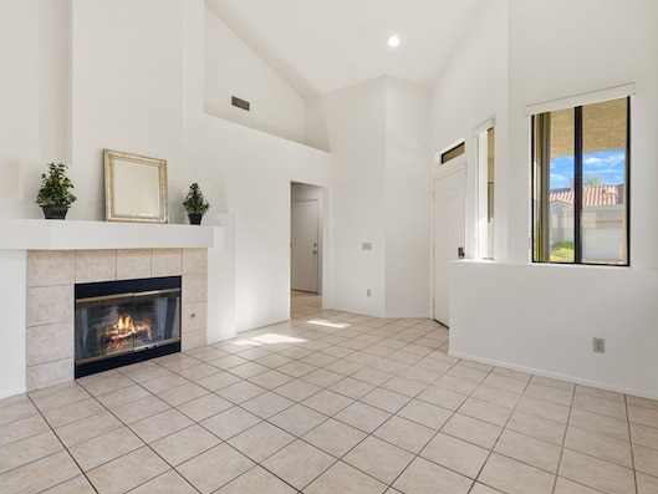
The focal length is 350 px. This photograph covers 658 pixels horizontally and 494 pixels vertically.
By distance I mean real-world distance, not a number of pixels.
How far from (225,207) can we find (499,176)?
10.4ft

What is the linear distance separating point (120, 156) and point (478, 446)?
12.6 feet

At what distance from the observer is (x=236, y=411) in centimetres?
253

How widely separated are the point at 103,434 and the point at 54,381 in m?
1.19

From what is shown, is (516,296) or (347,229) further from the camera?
(347,229)

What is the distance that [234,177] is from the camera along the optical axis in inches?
177

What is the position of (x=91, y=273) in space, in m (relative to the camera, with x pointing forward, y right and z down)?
(3.20, -2.19, 0.24)

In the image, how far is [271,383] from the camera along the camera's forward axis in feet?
9.85

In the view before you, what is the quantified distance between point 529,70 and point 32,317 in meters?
4.89

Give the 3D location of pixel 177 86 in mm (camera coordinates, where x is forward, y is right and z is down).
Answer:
(3874, -1700, -1799)

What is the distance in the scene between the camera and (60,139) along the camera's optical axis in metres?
3.18

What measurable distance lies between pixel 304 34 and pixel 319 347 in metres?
4.22

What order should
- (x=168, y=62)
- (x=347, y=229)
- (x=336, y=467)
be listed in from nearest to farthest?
(x=336, y=467), (x=168, y=62), (x=347, y=229)

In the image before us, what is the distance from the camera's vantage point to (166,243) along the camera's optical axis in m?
3.56

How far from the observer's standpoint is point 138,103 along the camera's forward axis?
3.55 m

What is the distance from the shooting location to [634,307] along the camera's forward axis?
2780 millimetres

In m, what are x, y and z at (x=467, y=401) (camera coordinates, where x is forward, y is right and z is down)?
(2.70, 1.06, 1.19)

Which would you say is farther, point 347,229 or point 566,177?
point 347,229

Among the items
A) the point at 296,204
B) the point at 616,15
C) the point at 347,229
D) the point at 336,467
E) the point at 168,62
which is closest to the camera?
the point at 336,467

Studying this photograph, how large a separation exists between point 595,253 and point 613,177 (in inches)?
26.0

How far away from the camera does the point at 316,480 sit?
5.91 ft

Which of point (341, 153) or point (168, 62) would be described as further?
point (341, 153)

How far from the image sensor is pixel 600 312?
2906 millimetres
